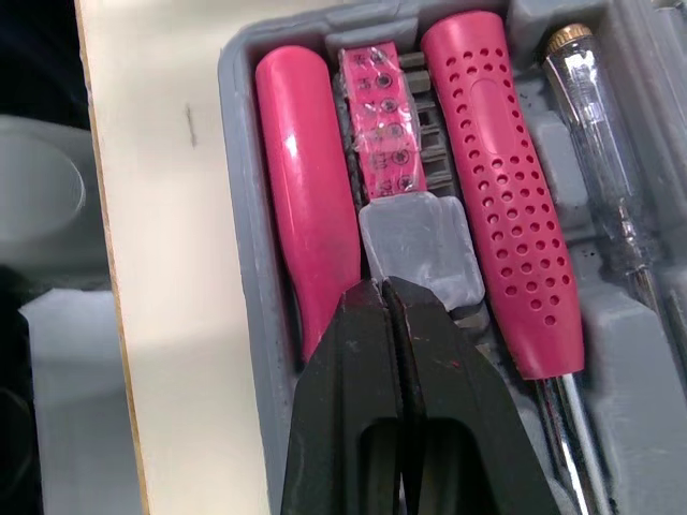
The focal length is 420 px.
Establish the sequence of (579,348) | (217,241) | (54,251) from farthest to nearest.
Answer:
(54,251), (217,241), (579,348)

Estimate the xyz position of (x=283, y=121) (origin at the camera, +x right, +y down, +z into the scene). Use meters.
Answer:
(-0.016, -0.036, 0.109)

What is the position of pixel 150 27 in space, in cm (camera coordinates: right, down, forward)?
(-6.4, -7.6, 13.7)

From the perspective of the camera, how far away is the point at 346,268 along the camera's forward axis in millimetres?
103

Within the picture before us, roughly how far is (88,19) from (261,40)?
2.79 inches

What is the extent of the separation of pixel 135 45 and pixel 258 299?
98 mm

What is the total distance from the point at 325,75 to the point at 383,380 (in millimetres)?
87

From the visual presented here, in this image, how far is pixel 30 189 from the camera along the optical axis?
20.0 centimetres

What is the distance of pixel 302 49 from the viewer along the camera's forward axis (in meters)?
0.113

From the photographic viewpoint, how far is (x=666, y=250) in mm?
103

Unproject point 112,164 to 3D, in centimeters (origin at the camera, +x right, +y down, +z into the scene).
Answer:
(-7.2, -2.9, 12.8)

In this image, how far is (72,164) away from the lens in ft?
0.715

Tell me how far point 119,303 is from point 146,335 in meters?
0.013

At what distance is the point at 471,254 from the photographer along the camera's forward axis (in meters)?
0.106

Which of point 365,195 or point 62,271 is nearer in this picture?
point 365,195

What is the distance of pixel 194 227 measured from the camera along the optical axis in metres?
0.122

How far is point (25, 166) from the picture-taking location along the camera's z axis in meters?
0.202

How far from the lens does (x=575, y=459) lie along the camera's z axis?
97mm

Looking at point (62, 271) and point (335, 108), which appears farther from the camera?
point (62, 271)

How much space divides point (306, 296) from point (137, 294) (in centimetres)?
5.3

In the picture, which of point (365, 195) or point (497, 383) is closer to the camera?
point (497, 383)

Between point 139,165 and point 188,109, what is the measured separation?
2.3cm

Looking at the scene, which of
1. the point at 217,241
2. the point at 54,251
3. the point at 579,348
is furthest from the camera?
the point at 54,251
